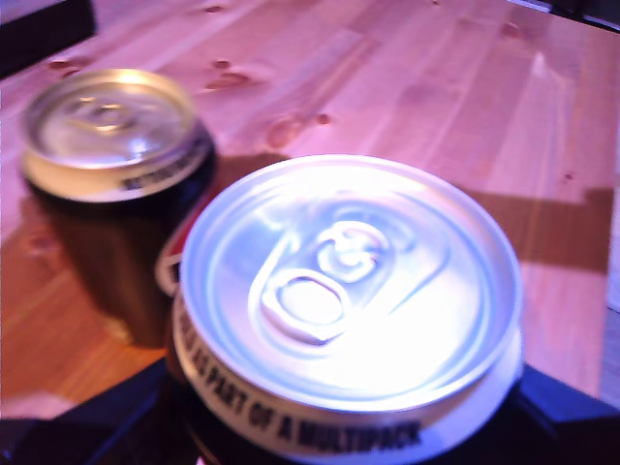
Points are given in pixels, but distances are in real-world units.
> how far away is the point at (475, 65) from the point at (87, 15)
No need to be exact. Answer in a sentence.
The point at (475, 65) lies at a distance from the point at (87, 15) of about 0.36 meters.
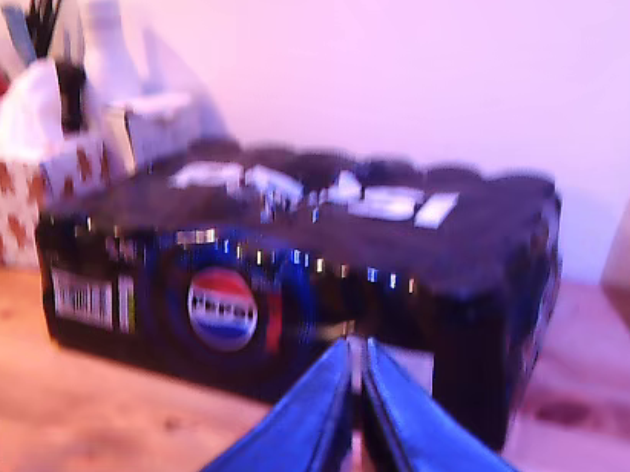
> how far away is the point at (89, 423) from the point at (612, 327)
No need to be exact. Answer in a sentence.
The point at (89, 423) lies at a distance from the point at (612, 327) of about 0.43 meters.
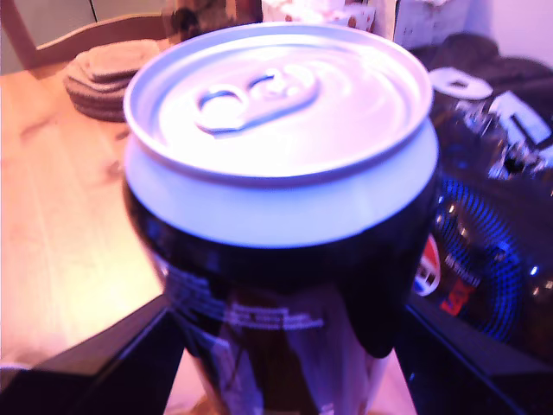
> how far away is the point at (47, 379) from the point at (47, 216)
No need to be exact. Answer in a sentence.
The point at (47, 379) lies at a distance from the point at (47, 216) of about 0.39 meters.
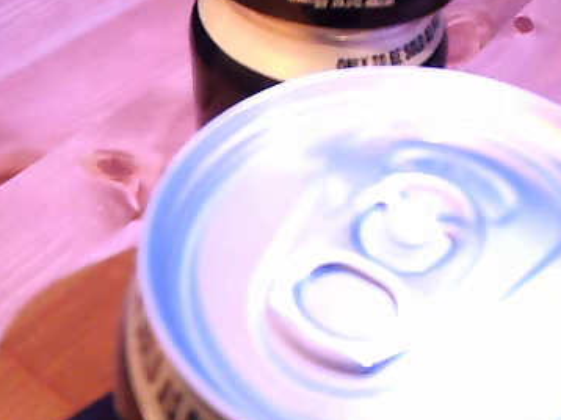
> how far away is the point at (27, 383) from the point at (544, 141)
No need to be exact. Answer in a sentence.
The point at (27, 383) lies at a distance from the point at (544, 141) of about 0.18 meters.
